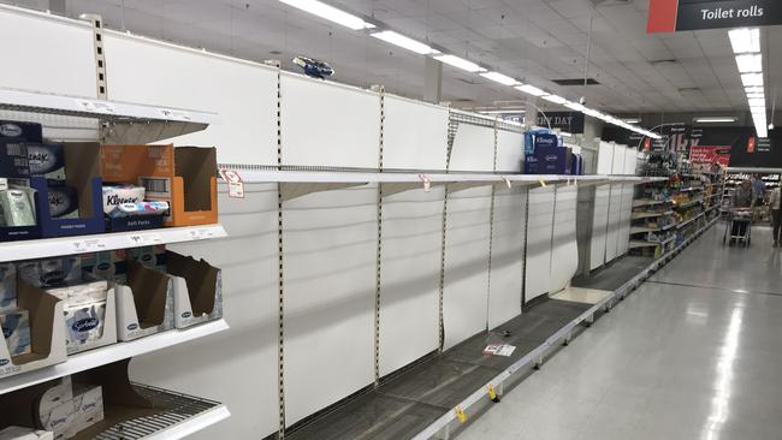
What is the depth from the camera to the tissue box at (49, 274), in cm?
144.0
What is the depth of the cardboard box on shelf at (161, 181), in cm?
159.7
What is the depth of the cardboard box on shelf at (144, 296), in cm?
157.2
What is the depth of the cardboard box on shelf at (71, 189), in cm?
135.1
